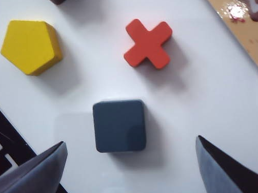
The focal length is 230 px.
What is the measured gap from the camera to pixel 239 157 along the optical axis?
0.16 metres

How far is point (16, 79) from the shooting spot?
16.8 centimetres

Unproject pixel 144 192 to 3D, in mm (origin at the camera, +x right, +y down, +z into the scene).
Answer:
(11, 68, 164)

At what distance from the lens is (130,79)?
0.16 m

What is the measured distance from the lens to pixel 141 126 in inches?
5.83

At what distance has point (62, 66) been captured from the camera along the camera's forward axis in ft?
0.54

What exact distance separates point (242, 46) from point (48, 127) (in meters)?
0.14

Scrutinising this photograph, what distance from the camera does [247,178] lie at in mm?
72

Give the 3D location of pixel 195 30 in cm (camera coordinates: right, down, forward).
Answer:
(4.4, -4.4, 15.3)

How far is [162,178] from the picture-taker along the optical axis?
16.2 centimetres

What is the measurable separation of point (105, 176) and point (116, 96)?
0.190 feet

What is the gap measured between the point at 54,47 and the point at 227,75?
0.12 meters

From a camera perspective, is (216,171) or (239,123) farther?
(239,123)

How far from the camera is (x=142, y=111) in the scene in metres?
0.15

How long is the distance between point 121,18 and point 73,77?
52mm

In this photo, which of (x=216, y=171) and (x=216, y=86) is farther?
(x=216, y=86)

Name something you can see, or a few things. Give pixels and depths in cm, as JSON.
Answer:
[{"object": "yellow pentagon", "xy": [30, 47], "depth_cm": 15.4}, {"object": "cube", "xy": [120, 125], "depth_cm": 14.9}]
